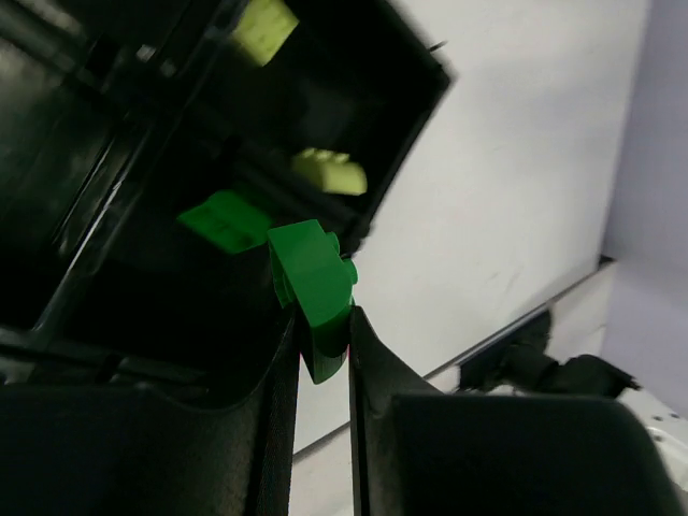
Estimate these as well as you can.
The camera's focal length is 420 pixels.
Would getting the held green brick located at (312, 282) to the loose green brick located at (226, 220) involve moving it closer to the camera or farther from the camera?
farther
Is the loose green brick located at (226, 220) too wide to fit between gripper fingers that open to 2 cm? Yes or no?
yes
